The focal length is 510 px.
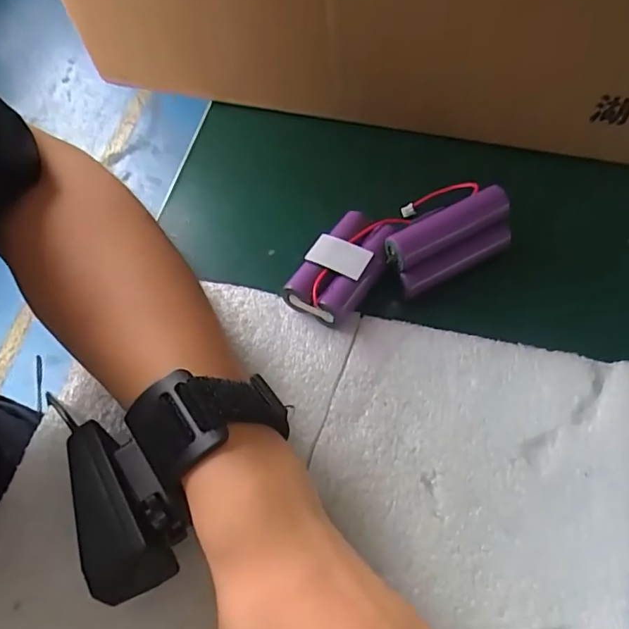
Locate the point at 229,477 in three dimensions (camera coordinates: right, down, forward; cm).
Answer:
(-2.9, 5.7, 16.8)

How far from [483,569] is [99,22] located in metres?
0.371

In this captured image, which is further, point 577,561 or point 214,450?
point 577,561

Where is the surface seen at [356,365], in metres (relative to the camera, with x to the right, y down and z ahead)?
(0.021, 0.027, 0.249)

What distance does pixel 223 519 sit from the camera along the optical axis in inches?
6.38

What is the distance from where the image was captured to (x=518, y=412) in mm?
231

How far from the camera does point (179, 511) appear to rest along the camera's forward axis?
0.618ft

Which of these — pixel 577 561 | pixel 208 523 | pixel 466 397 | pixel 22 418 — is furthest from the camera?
pixel 22 418

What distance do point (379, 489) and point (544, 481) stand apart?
0.241ft

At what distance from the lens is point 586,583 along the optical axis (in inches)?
7.74

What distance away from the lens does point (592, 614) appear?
191mm

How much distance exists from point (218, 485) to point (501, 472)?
0.129 metres

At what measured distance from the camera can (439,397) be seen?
240 millimetres

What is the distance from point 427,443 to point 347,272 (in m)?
0.093

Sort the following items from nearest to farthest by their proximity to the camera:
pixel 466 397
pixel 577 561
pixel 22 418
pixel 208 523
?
1. pixel 208 523
2. pixel 577 561
3. pixel 466 397
4. pixel 22 418

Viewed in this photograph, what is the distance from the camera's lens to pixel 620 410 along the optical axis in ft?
0.735

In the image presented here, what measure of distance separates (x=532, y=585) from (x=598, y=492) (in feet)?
0.165

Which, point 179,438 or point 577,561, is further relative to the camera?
point 577,561

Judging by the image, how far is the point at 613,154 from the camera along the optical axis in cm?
30.7

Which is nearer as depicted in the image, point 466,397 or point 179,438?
point 179,438

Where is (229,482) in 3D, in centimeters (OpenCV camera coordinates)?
(-2.9, 5.8, 16.7)

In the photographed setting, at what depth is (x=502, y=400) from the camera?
0.235m

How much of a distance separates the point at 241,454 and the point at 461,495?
0.106 m
